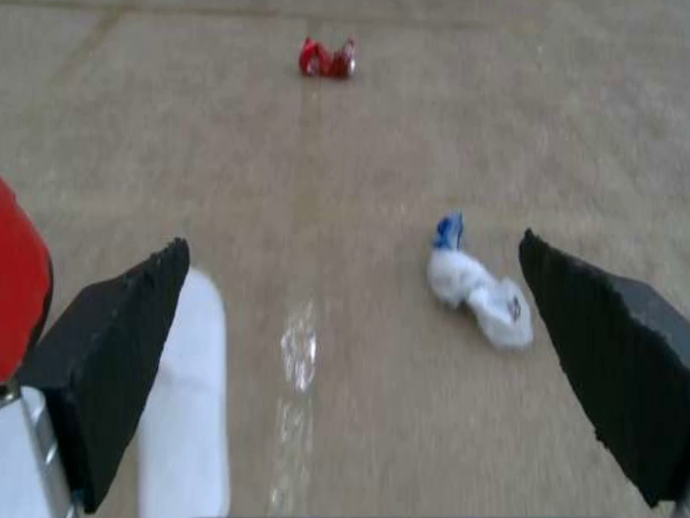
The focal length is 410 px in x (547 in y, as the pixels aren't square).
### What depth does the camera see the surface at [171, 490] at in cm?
38.7

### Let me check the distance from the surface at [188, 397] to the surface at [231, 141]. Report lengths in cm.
41.1

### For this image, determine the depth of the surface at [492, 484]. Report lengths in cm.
42.2

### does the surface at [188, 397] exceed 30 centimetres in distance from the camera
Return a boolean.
true

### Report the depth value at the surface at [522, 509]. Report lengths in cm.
40.9

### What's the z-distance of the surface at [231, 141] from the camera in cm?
74.2

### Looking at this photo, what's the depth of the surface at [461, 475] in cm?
42.5

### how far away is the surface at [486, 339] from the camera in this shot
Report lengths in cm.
52.6

